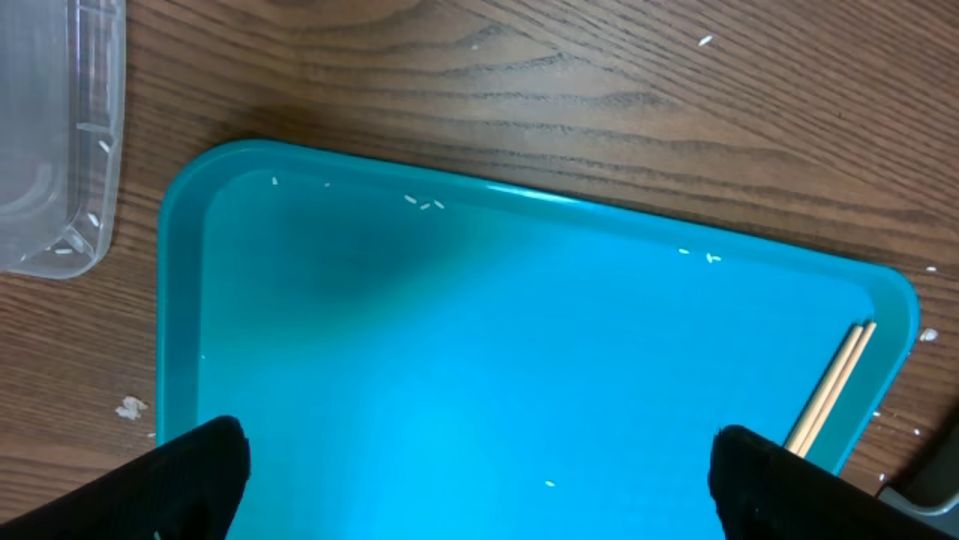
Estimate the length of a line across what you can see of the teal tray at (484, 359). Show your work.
Real span ≈ 41.7 cm
Edges: (158, 338), (908, 349)
Apparent span = √((908 − 158)² + (349 − 338)²) = 750 px
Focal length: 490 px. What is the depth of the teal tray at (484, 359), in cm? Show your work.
Distance = focal length × real span ÷ apparent span = 490 × 41.7 ÷ 750 = 27.2 cm
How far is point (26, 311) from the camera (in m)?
0.240
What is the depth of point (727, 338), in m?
0.286
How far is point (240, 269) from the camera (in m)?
0.242
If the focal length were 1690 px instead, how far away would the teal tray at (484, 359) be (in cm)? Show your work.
Distance = focal length × real span ÷ apparent span = 1690 × 41.7 ÷ 750 = 94.0 cm
